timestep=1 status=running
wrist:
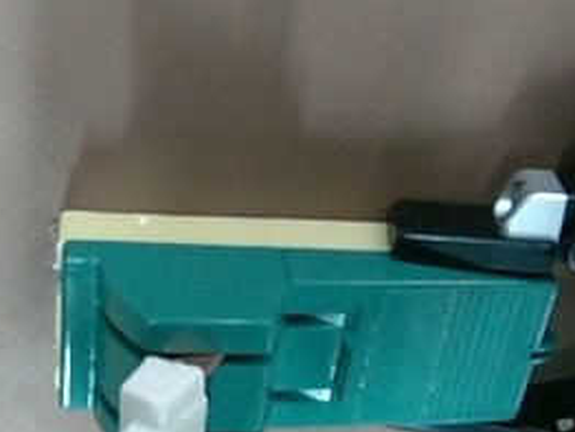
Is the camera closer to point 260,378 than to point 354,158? yep
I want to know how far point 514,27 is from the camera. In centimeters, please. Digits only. 21
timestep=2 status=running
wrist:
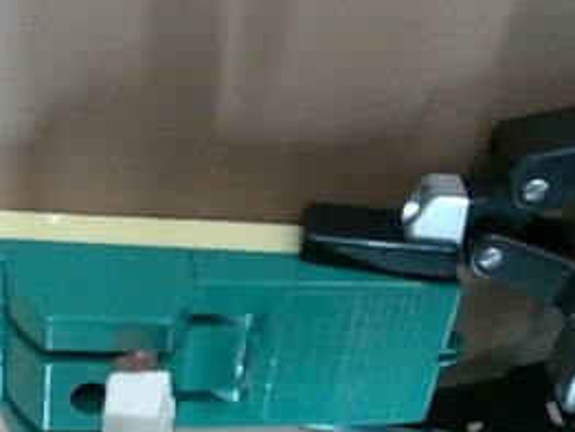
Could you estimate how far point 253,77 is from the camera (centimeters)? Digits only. 20
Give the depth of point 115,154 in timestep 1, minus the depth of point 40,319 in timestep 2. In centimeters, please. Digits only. 3
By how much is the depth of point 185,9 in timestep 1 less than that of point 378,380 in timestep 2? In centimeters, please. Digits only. 3
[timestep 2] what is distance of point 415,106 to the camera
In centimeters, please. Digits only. 22
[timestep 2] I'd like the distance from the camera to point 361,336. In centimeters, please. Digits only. 21
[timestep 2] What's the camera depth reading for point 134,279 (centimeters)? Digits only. 19
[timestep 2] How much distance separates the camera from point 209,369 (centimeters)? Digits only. 20
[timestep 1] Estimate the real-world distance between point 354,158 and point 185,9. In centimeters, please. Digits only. 6
